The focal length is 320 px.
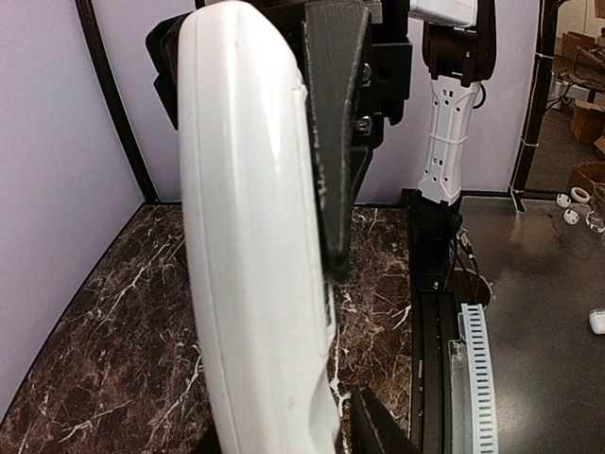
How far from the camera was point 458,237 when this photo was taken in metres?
0.59

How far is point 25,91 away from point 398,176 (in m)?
0.88

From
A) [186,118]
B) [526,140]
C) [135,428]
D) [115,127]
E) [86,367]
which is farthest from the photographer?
[115,127]

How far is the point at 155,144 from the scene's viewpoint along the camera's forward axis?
831 millimetres

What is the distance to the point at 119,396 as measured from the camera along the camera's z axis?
1.429ft

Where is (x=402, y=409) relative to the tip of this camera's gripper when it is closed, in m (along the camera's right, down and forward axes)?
(0.146, 0.194, 0.290)

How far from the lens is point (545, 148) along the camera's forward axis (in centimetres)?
228.9

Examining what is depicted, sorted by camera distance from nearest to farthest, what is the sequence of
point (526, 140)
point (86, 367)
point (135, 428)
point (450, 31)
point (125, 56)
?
1. point (450, 31)
2. point (135, 428)
3. point (86, 367)
4. point (526, 140)
5. point (125, 56)

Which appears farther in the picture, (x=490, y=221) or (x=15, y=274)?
(x=490, y=221)

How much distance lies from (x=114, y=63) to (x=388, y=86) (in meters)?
0.85

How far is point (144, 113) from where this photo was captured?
77.2cm

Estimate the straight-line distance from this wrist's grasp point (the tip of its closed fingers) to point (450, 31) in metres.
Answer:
0.42

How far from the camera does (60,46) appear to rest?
1.769 ft

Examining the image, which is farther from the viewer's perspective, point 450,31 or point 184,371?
point 184,371

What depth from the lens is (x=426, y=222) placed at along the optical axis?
501mm

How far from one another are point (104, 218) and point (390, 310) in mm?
731

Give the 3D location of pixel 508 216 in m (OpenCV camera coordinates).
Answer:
(0.490, -0.028, 0.634)

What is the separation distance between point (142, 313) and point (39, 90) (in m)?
0.54

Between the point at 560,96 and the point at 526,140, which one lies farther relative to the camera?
the point at 526,140

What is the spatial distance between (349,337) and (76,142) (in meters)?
0.74

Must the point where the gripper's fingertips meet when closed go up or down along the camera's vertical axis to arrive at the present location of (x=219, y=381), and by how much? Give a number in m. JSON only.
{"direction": "up", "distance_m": 0.025}

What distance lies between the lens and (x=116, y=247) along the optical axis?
0.74 m

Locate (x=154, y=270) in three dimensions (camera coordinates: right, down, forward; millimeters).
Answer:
(-303, 92, 655)

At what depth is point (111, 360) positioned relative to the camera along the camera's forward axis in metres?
0.49

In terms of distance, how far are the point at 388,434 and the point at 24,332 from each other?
0.75 m

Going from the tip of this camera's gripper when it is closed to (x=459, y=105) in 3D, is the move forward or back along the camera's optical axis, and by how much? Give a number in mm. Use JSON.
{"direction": "forward", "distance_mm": 288}

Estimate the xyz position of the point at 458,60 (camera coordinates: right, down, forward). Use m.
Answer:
(0.211, -0.216, 0.341)
